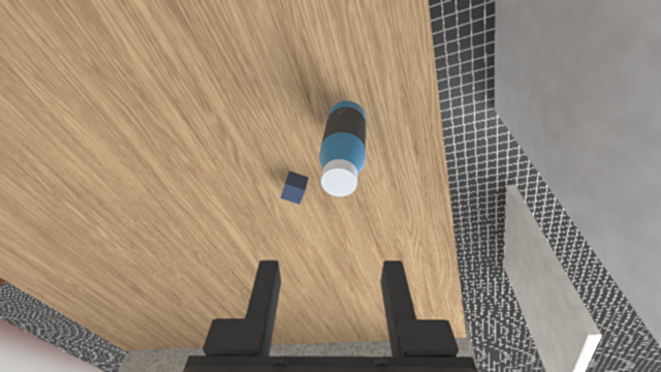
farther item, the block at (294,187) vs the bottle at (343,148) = block
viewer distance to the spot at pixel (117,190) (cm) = 45
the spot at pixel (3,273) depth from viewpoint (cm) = 66
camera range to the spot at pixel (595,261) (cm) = 178
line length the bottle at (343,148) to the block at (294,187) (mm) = 134
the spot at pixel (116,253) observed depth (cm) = 56
